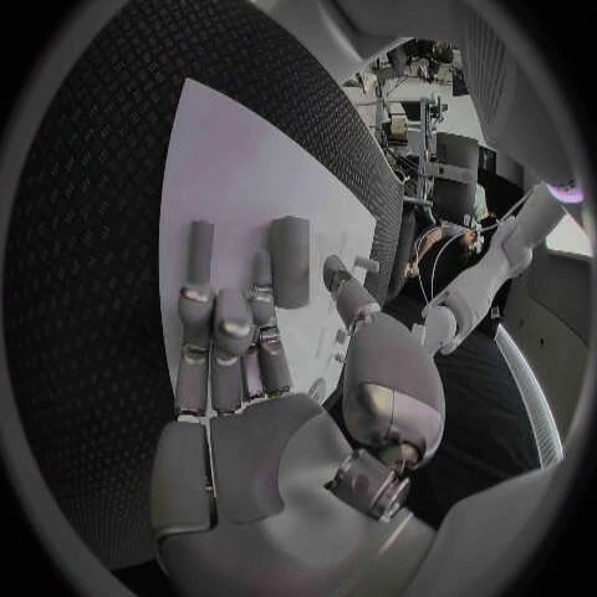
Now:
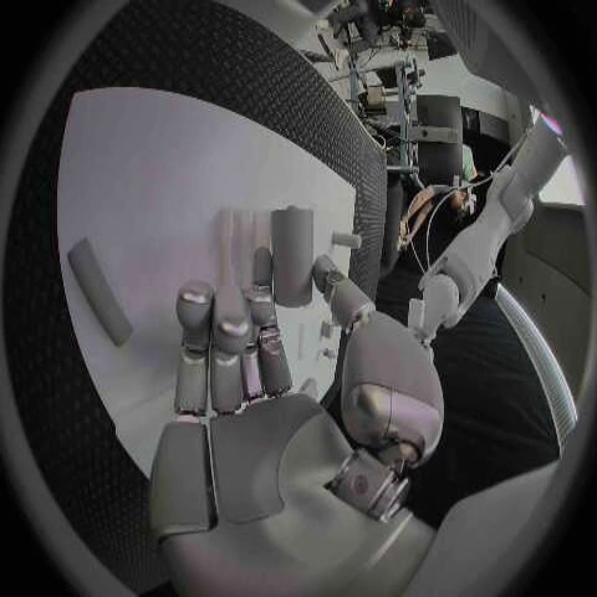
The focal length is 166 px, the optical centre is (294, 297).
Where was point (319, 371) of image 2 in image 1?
[326, 373]
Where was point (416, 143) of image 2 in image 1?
[432, 179]
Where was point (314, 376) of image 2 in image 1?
[322, 377]
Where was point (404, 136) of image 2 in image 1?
[422, 171]
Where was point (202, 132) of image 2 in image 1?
[276, 156]
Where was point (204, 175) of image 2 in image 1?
[275, 191]
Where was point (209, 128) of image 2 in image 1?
[281, 154]
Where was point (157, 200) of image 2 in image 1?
[240, 201]
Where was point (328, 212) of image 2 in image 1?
[353, 236]
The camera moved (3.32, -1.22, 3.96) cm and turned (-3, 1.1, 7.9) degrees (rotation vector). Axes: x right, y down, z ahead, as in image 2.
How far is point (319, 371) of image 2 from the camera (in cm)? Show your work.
In image 1: (326, 373)
Lens distortion: too large to triangulate
Estimated depth ≈ 32.4 cm
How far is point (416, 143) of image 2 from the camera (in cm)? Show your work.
In image 1: (432, 179)
Lens distortion: too large to triangulate
Estimated depth ≈ 77.1 cm
